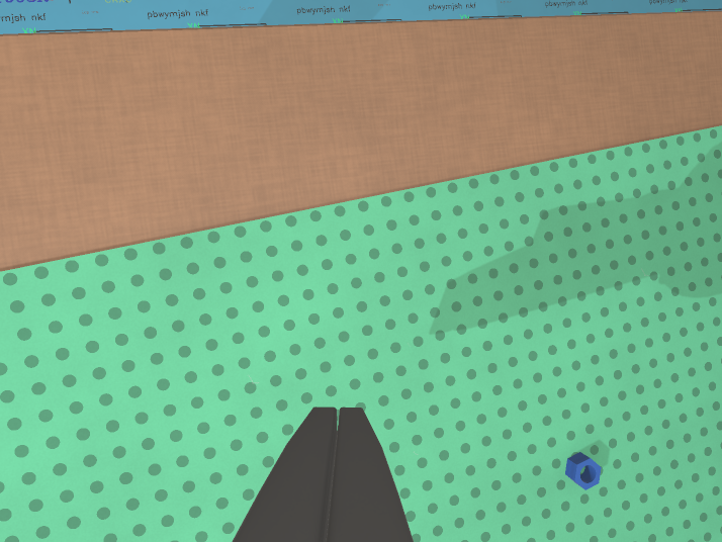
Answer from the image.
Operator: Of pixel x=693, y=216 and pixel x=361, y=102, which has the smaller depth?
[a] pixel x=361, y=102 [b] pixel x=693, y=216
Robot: [a] pixel x=361, y=102
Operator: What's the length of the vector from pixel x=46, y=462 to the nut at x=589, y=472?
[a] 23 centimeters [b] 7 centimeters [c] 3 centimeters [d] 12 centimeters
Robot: [a] 23 centimeters
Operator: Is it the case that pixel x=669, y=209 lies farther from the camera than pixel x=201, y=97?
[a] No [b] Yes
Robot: [b] Yes
